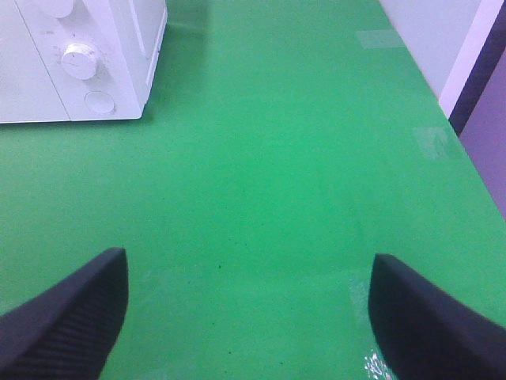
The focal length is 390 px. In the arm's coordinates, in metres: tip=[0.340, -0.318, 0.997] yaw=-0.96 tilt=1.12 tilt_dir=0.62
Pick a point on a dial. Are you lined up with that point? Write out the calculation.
Dial: at (81, 60)
Where the gripper would land if it went straight down: below the image
Offset right in the image ≈ -0.183 m
Offset up in the image ≈ 0.330 m
Image right, in the arm's axes = (cos(yaw), sin(yaw)) = (cos(-0.96), sin(-0.96)) = (0.574, -0.819)
Image up, in the arm's axes = (-sin(yaw), cos(yaw)) = (0.819, 0.574)
Move = offset right × image right + offset up × image up = -0.183 × (0.574, -0.819) + 0.330 × (0.819, 0.574) = (0.165, 0.339) m
New position = tip + move = (0.340, -0.318) + (0.165, 0.339) = (0.505, 0.021) m
Distance to move = √(0.165² + 0.339²) = 0.377 m
Lined up (within 0.02 m)? 0.377 ≥ 0.02, so no
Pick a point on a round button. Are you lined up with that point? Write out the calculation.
Round button: at (100, 101)
Where the gripper would land if it went straight down: below the image
Offset right in the image ≈ -0.186 m
Offset up in the image ≈ 0.348 m
Image right, in the arm's axes = (cos(yaw), sin(yaw)) = (cos(-0.96), sin(-0.96)) = (0.574, -0.819)
Image up, in the arm's axes = (-sin(yaw), cos(yaw)) = (0.819, 0.574)
Move = offset right × image right + offset up × image up = -0.186 × (0.574, -0.819) + 0.348 × (0.819, 0.574) = (0.178, 0.352) m
New position = tip + move = (0.340, -0.318) + (0.178, 0.352) = (0.518, 0.034) m
Distance to move = √(0.178² + 0.352²) = 0.394 m
Lined up (within 0.02 m)? 0.394 ≥ 0.02, so no
